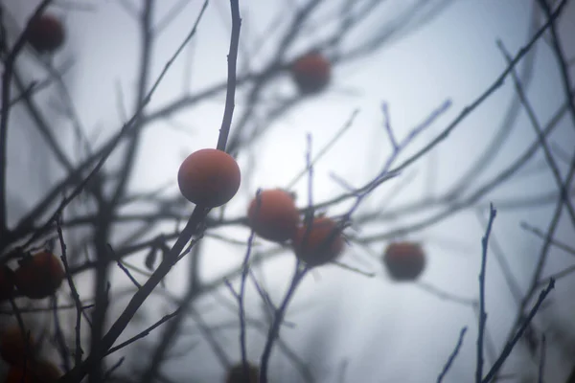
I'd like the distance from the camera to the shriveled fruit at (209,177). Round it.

0.45 m

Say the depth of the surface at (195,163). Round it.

0.45 m

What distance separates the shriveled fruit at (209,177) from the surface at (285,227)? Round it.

0.18 m

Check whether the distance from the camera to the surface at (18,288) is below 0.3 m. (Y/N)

N

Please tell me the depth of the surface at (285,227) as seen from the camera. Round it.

0.60 m

